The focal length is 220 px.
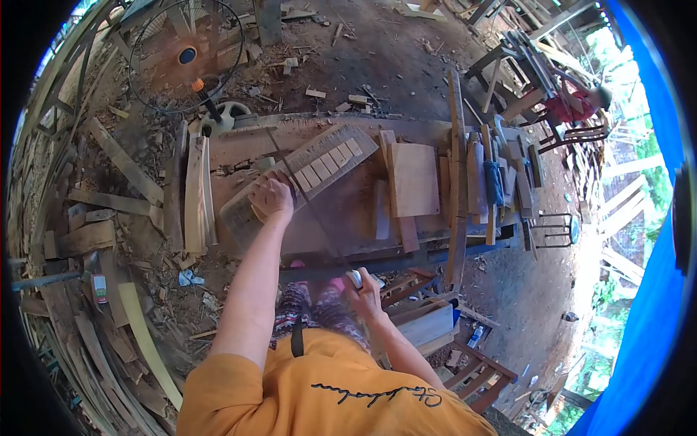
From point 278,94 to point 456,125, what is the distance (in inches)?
44.41

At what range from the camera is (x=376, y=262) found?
67.2cm

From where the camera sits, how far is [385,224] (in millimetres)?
630

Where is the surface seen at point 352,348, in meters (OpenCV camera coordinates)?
(0.007, 0.275, 0.421)

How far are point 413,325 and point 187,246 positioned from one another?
826 mm

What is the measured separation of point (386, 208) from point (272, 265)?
1.244ft

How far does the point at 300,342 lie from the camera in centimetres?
34.5

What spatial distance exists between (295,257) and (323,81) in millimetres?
1181

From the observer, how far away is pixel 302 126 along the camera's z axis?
62.5 cm

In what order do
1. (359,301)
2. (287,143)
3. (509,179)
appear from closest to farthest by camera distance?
1. (359,301)
2. (287,143)
3. (509,179)

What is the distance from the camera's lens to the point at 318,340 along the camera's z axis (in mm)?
409

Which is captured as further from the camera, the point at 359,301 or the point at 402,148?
the point at 402,148

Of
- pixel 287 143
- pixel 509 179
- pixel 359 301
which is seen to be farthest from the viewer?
pixel 509 179

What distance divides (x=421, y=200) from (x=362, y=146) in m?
0.23

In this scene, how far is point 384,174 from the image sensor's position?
0.67 meters

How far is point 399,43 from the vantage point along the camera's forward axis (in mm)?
1511

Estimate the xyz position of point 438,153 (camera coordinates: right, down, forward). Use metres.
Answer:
(0.314, -0.229, 0.713)

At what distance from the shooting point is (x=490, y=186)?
1.997ft

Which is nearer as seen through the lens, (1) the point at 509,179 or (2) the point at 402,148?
(2) the point at 402,148

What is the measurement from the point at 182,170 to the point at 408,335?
982 millimetres

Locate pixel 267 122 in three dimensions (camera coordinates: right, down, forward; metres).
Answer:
(-0.250, -0.295, 0.608)

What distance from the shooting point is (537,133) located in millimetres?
1857
